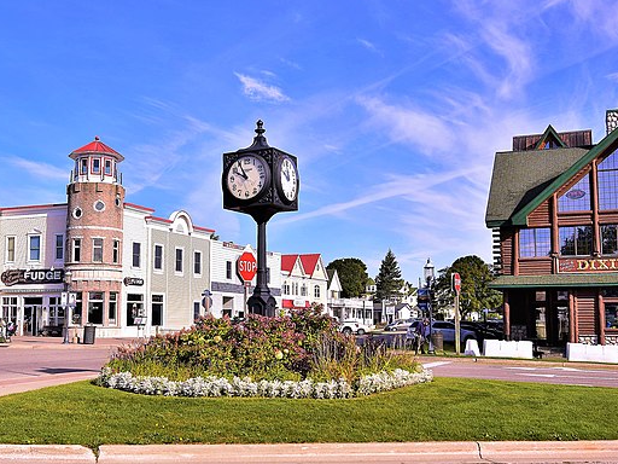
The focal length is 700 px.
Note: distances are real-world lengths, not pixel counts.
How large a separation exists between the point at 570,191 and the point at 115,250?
2787 cm

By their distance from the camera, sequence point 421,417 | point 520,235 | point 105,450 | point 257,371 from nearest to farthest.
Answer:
point 105,450, point 421,417, point 257,371, point 520,235

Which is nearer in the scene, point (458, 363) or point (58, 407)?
point (58, 407)

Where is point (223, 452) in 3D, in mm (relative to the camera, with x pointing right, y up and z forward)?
(-976, -2524, 7928)

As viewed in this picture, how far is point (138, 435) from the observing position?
832 cm

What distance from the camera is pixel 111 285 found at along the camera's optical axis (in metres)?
45.0

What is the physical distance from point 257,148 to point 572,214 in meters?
24.1

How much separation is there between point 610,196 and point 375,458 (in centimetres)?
2824

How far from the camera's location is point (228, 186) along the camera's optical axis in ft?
42.7

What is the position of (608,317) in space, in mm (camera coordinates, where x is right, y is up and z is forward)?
(13122, -3748, 31695)

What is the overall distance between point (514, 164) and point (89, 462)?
3390cm

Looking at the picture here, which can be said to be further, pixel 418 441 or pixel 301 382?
pixel 301 382

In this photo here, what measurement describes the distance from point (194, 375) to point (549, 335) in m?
27.9

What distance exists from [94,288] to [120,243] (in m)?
3.41

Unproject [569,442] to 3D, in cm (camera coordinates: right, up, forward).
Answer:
(310, -252, 856)

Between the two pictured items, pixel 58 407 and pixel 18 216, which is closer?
pixel 58 407

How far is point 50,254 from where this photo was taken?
1815 inches

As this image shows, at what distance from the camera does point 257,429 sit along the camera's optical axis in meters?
8.63

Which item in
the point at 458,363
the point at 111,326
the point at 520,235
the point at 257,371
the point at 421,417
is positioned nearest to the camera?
the point at 421,417

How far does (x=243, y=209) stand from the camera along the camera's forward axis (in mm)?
12930

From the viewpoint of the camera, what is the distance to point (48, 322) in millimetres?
45480

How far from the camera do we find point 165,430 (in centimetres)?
856

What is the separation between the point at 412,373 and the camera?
42.3 feet
